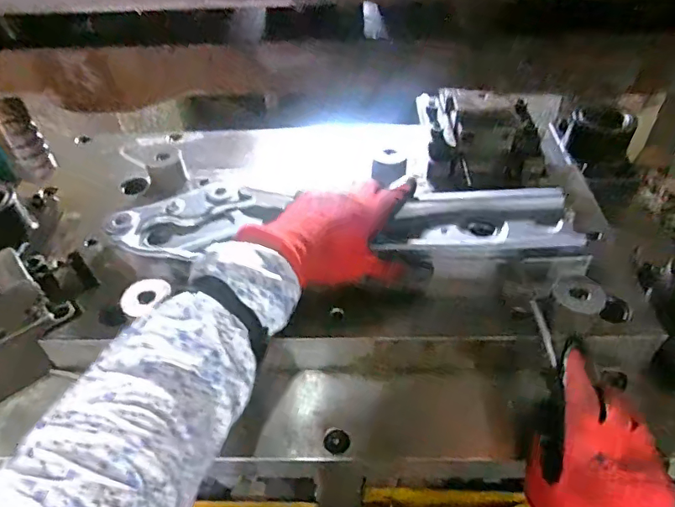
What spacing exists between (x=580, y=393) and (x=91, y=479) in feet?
1.040

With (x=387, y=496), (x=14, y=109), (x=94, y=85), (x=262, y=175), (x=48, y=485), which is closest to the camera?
(x=48, y=485)

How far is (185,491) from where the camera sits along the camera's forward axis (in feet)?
0.924

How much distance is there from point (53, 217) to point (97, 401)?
0.435 metres

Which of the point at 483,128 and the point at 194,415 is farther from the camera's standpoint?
the point at 483,128

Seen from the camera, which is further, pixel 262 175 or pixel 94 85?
pixel 262 175

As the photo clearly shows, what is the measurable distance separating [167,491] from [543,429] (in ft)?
0.889

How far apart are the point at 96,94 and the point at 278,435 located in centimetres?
42.5

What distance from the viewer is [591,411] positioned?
0.351m

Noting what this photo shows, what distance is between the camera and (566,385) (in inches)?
14.59

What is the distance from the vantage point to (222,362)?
0.296m

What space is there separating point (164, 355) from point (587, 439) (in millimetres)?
281

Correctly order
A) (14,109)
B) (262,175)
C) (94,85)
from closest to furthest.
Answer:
(94,85)
(14,109)
(262,175)

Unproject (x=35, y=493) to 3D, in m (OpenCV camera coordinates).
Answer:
(-0.131, 0.104, 0.218)

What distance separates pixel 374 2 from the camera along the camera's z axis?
242 mm

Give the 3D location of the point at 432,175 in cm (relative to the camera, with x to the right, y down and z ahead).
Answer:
(10.9, -9.0, 57.3)

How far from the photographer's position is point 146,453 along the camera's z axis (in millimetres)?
247

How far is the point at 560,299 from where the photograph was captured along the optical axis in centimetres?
41.2

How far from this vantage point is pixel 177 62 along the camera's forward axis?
0.251 metres

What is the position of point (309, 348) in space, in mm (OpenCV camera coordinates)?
(-26, 87, 455)

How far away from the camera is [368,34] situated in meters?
0.248

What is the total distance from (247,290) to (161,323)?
59 millimetres

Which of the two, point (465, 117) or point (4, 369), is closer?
point (4, 369)
